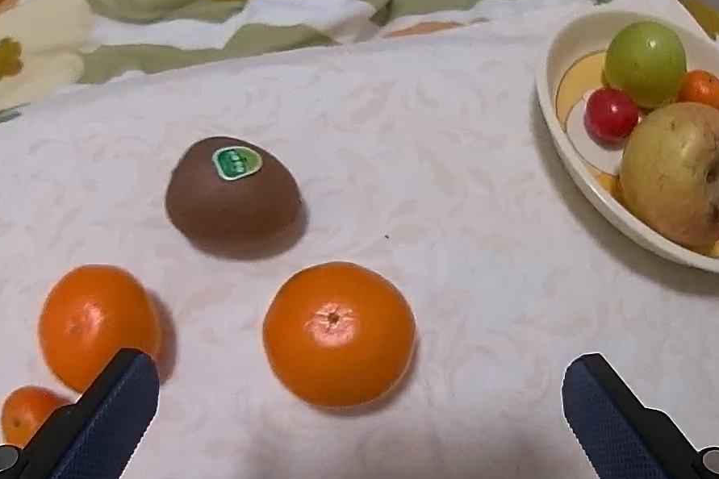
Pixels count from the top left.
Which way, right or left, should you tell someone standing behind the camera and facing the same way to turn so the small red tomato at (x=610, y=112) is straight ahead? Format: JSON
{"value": "right"}
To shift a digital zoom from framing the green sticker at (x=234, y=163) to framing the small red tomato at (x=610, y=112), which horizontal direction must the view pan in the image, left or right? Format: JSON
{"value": "right"}
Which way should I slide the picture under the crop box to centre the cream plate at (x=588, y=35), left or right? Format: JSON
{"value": "left"}
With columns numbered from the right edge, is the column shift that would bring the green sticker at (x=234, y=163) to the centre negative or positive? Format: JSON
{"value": "negative"}
